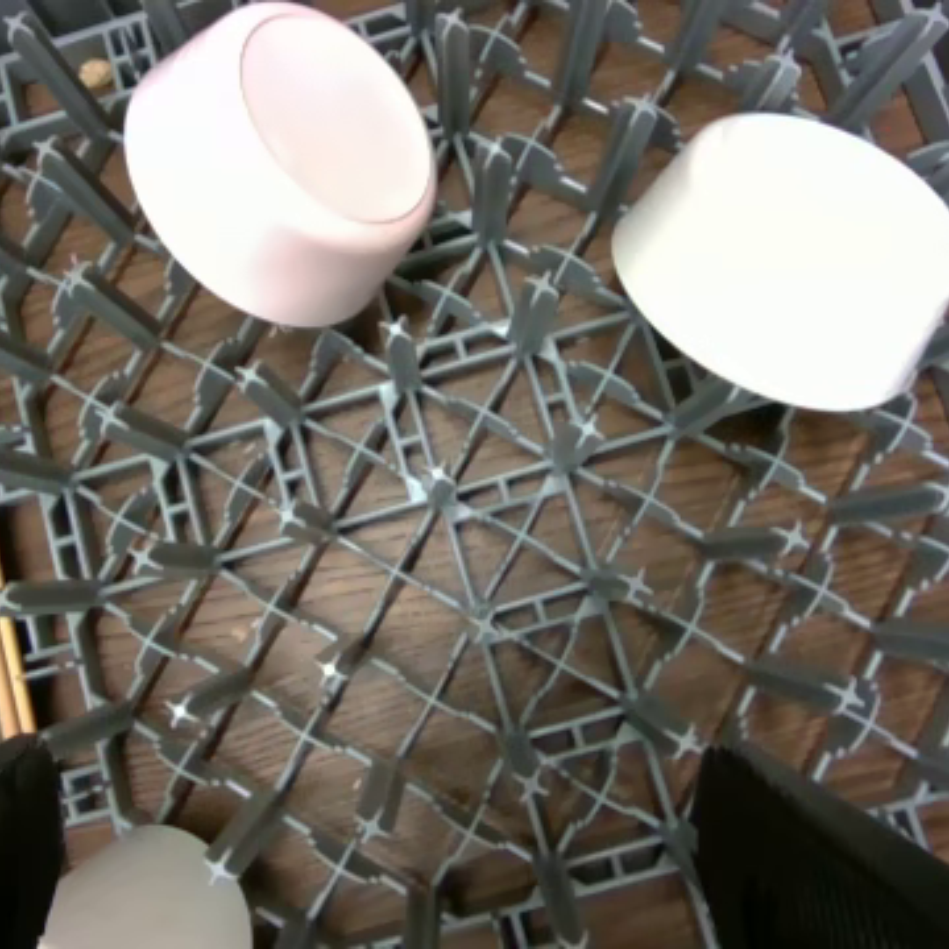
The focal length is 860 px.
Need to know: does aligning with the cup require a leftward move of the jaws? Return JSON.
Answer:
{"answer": true}
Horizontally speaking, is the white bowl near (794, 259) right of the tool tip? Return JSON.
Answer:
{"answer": true}
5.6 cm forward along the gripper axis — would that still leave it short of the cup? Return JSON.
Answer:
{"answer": true}
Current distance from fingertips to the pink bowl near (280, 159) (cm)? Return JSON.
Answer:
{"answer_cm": 23.0}
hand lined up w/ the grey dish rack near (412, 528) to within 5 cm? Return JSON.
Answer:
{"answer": false}
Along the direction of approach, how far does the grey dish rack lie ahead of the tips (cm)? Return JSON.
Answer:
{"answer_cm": 25.7}
